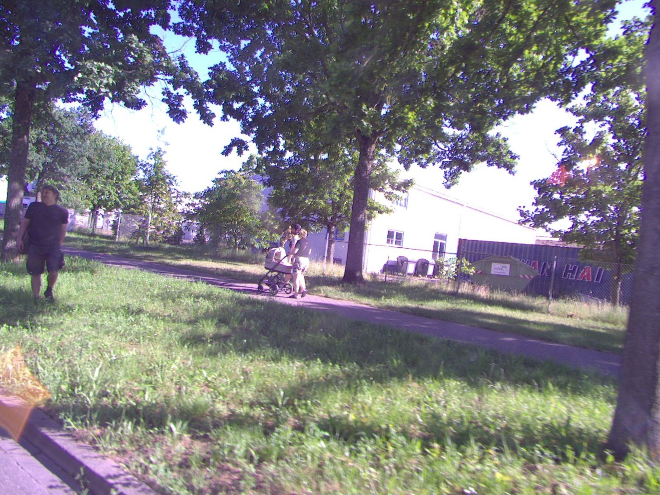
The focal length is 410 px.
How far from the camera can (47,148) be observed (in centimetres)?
2774

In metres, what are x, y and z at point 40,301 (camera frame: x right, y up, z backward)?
(-4.22, -0.77, -6.17)

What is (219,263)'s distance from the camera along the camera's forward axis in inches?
717

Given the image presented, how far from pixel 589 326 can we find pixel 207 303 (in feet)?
31.7

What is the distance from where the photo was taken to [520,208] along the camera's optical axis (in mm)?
14839

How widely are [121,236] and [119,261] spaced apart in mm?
13941

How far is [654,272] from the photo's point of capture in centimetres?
283

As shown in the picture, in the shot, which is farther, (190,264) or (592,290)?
(592,290)

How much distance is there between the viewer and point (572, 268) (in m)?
21.2

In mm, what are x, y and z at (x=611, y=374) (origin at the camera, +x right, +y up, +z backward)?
(3703, -1609, -5124)

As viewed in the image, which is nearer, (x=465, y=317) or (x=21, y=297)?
(x=21, y=297)

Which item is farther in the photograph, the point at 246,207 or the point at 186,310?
the point at 246,207

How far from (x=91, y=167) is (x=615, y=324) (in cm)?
3037

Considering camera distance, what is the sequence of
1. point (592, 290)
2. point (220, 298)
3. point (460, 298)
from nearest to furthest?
point (220, 298) < point (460, 298) < point (592, 290)

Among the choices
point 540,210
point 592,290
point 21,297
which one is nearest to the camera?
point 21,297

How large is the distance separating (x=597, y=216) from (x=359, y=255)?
8.03 m

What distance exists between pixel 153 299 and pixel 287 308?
2583 millimetres

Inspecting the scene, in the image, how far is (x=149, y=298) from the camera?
797 cm

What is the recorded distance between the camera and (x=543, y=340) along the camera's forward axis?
779cm

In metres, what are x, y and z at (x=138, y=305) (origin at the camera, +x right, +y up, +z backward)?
(-3.22, -0.95, -7.04)

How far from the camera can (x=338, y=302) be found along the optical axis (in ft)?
32.9

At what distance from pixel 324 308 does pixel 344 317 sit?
5.47 ft

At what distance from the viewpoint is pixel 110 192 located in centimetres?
4712
